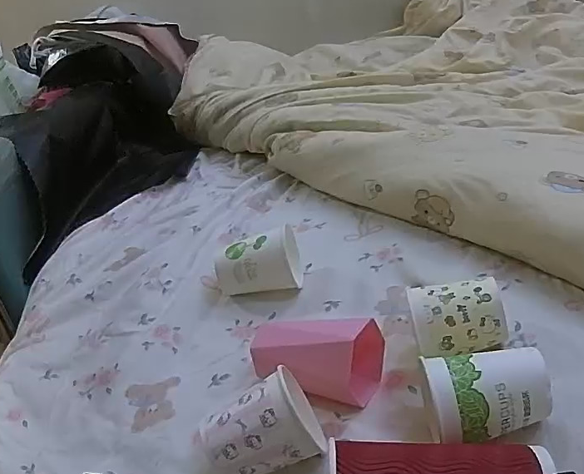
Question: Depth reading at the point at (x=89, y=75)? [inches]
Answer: 45.1 inches

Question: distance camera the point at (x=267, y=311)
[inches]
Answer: 20.3 inches

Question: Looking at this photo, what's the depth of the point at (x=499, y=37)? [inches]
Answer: 41.7 inches

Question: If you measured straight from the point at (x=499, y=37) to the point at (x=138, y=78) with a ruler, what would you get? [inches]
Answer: 33.1 inches

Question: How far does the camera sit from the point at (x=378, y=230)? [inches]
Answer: 23.5 inches

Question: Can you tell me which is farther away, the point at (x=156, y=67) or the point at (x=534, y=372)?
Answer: The point at (x=156, y=67)

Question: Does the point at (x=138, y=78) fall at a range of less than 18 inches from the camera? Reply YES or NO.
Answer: NO

